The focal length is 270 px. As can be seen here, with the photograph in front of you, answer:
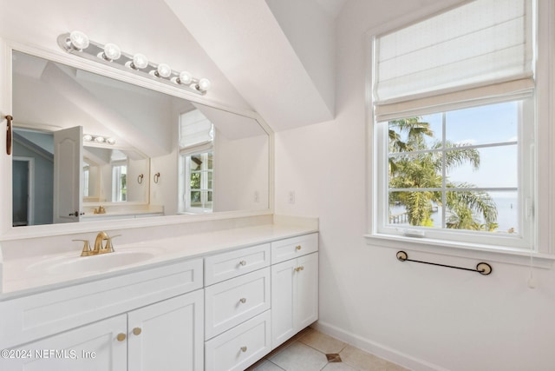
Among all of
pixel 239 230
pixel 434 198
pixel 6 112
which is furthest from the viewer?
pixel 239 230

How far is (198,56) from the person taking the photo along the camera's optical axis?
6.35 ft

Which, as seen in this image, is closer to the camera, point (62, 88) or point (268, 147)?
point (62, 88)

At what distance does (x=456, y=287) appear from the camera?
61.6 inches

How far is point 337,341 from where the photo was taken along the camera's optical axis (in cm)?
203

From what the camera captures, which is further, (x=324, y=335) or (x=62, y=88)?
(x=324, y=335)

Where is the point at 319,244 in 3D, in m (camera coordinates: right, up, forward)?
(0.34, -0.48, 2.16)

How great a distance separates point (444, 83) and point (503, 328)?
1.40 metres

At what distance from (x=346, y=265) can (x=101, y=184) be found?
172cm

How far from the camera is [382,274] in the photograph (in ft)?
6.04

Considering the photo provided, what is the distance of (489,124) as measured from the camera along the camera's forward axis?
1.55 m

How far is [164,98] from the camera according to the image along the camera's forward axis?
181cm

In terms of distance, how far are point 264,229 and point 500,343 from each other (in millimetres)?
1541

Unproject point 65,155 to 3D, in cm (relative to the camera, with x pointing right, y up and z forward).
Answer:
(-111, 16, 141)

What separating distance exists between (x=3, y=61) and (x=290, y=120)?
1.68m

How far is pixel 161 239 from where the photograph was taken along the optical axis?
1.73 metres

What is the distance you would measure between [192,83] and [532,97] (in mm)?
1975

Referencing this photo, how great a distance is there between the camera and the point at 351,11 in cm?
200

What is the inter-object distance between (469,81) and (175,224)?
6.59 ft

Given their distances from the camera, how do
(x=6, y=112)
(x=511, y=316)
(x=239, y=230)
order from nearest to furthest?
1. (x=6, y=112)
2. (x=511, y=316)
3. (x=239, y=230)

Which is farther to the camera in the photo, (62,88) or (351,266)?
(351,266)

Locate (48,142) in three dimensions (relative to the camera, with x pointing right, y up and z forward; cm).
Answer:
(-115, 21, 135)

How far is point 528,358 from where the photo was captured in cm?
136
